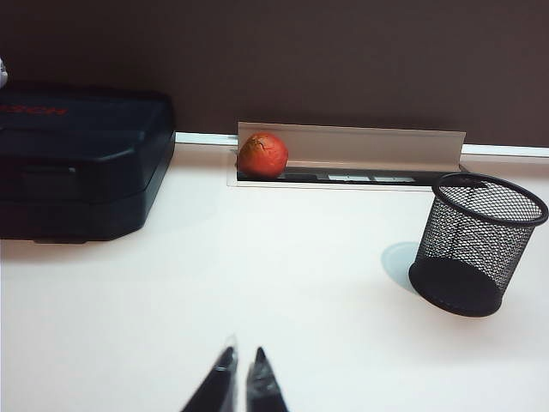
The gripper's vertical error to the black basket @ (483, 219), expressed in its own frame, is 7.2 cm down.
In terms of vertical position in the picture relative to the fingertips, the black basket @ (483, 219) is further up.
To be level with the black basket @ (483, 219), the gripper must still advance 19.0 cm.
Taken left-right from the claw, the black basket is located 15.9 cm to the right.
